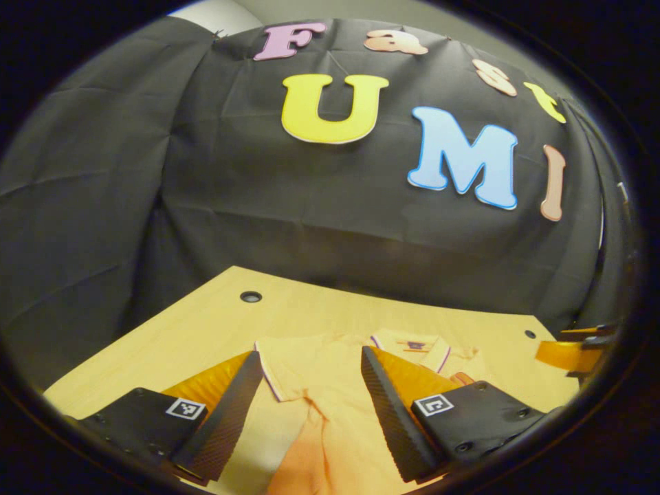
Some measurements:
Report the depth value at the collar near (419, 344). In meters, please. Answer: Maybe 0.404 m.
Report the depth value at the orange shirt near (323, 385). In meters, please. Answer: Maybe 0.284 m.
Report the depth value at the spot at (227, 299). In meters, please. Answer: Maybe 0.492 m.
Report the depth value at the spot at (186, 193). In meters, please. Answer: Maybe 0.689 m.
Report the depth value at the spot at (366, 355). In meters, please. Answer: Maybe 0.125 m.
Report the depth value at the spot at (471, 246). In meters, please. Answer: Maybe 0.553 m.
